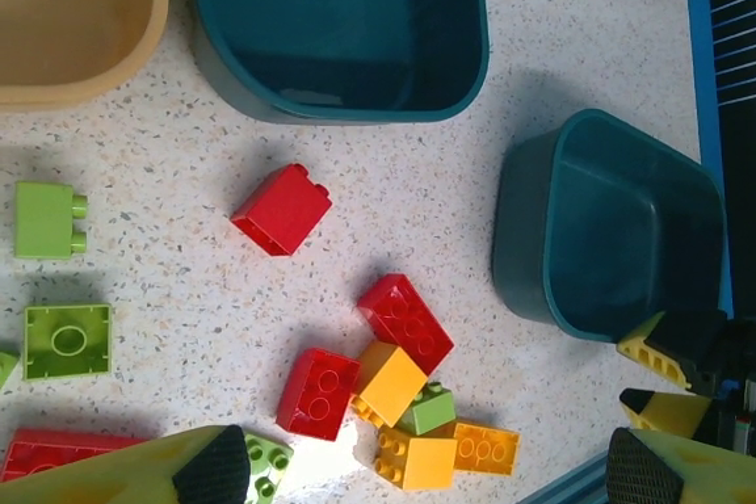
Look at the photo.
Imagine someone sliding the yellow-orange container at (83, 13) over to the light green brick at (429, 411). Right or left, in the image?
Right.
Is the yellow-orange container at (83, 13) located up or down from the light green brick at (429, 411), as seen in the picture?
Up.
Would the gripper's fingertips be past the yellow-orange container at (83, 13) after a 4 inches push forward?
No.
